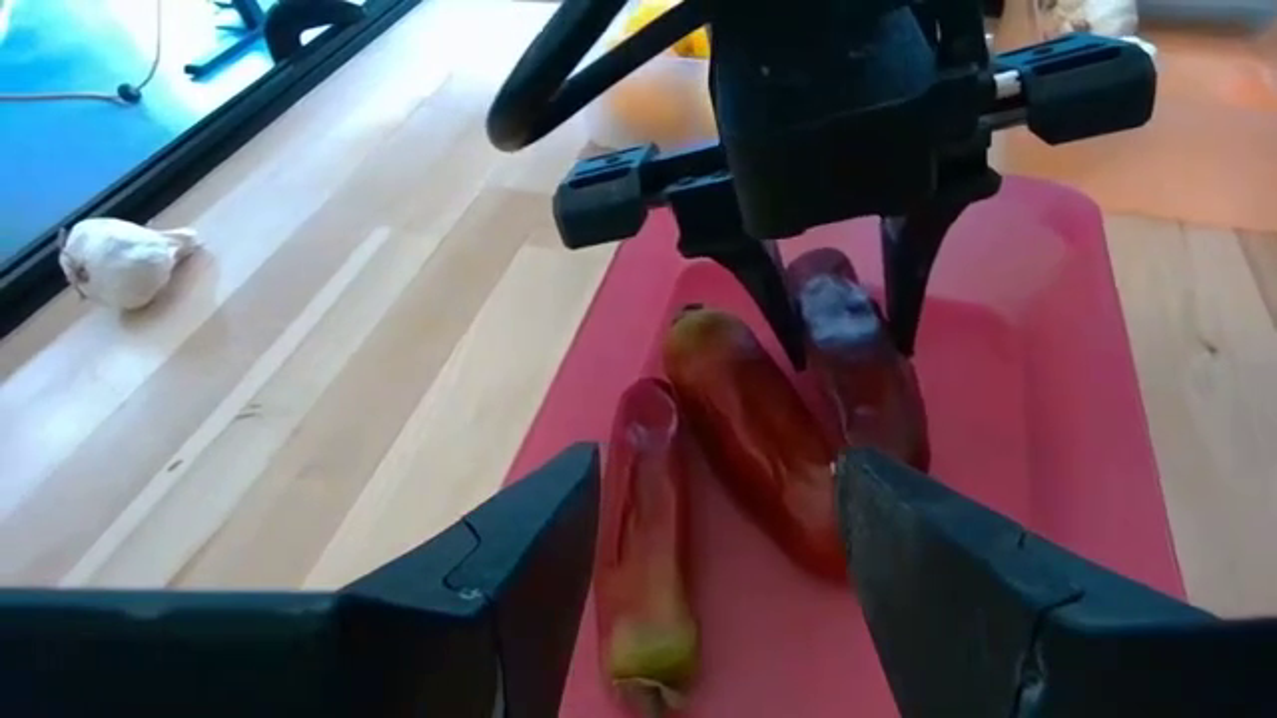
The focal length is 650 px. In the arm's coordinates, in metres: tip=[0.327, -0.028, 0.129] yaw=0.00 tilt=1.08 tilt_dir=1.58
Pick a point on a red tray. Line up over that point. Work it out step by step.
Red tray: pixel (1026, 369)
Where the gripper would land: (686, 687)
Error right in the picture ~ 0.162 m
Error up in the picture ~ 0.136 m
Picture right, in the arm's axes = (cos(yaw), sin(yaw)) = (cos(0.00), sin(0.00)) = (1.000, 0.000)
Picture up, in the arm's axes = (-sin(yaw), cos(yaw)) = (0.000, 1.000)
Move = error right * picture right + error up * picture up = 0.162 * (1.000, 0.000) + 0.136 * (0.000, 1.000) = (0.162, 0.136) m
Goal = tip + move = (0.327, -0.028) + (0.162, 0.136) = (0.489, 0.108) m
Distance to move = sqrt(0.162**2 + 0.136**2) = 0.212 m
Lined up to begin with (within 0.02 m)? 0.212 >= 0.02, so no
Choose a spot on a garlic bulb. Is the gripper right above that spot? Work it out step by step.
Garlic bulb: pixel (122, 256)
Where the gripper would land: (686, 687)
Error right in the picture ~ -0.279 m
Error up in the picture ~ 0.202 m
Picture right, in the arm's axes = (cos(yaw), sin(yaw)) = (cos(0.00), sin(0.00)) = (1.000, 0.000)
Picture up, in the arm's axes = (-sin(yaw), cos(yaw)) = (0.000, 1.000)
Move = error right * picture right + error up * picture up = -0.279 * (1.000, 0.000) + 0.202 * (0.000, 1.000) = (-0.279, 0.202) m
Goal = tip + move = (0.327, -0.028) + (-0.279, 0.202) = (0.048, 0.174) m
Distance to move = sqrt((-0.279)**2 + 0.202**2) = 0.344 m
Lined up (within 0.02 m)? 0.344 >= 0.02, so no
